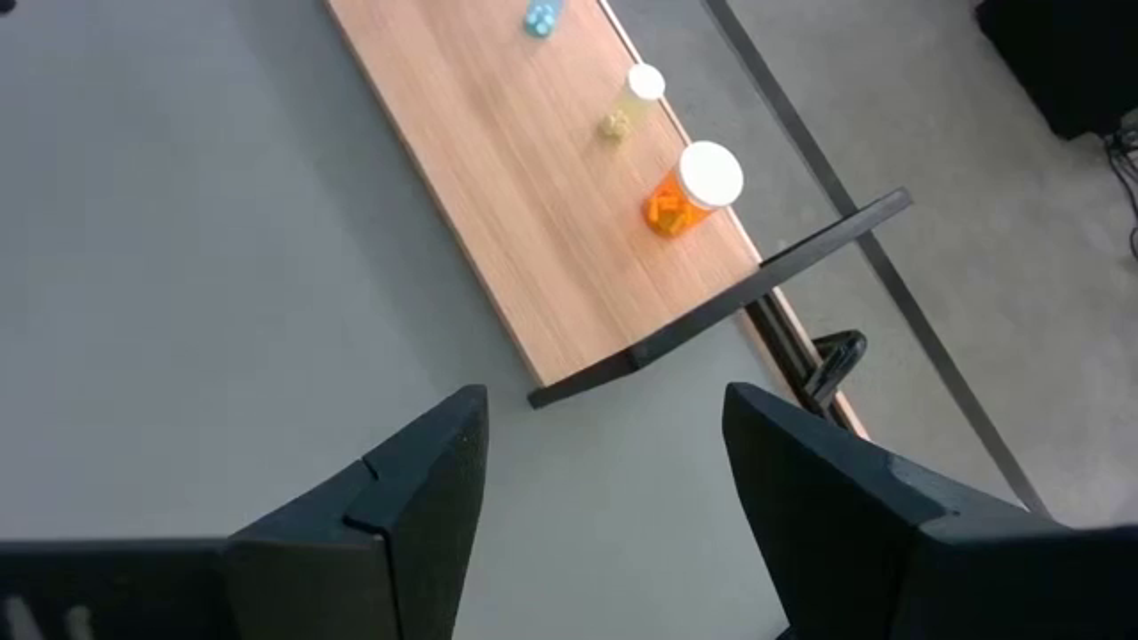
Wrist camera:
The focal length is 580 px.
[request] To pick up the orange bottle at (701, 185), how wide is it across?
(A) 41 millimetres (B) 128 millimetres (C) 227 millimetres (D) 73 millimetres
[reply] (A) 41 millimetres
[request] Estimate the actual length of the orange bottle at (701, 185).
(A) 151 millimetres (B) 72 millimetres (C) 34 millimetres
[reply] (B) 72 millimetres
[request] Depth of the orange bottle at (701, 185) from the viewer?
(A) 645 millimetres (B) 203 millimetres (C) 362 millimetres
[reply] (C) 362 millimetres
